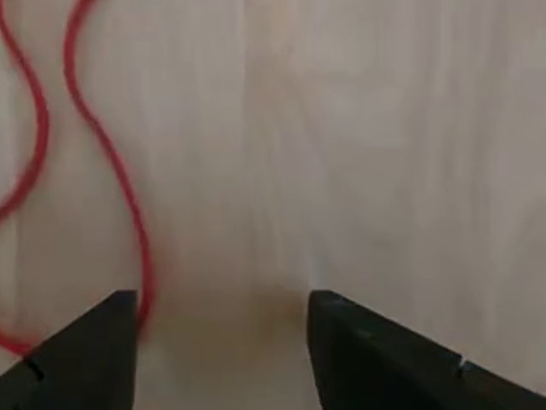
> What is the distance between the camera and the point at column 231, row 69 in m? Answer in JSON.
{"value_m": 0.114}
> whats closer to the camera the point at column 157, row 224 or the point at column 496, row 393
Answer in JSON.
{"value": "point at column 496, row 393"}
> Using depth, how far is the point at column 434, row 2 from the point at column 61, row 88 in m? Answer in JSON.
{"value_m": 0.077}
